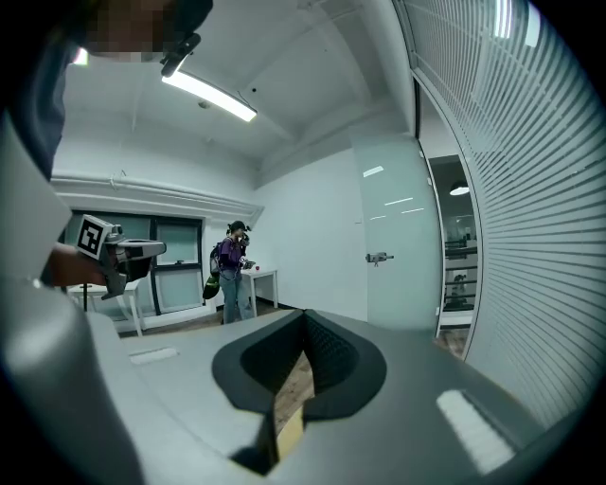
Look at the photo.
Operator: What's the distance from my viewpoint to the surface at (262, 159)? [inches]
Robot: 108.7in
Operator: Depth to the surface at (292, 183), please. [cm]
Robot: 229.0cm
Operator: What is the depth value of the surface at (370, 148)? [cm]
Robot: 129.0cm
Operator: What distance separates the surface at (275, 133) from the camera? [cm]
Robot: 217.8cm
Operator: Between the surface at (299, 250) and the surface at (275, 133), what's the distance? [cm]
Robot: 213.0cm
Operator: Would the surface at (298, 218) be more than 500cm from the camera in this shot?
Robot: No
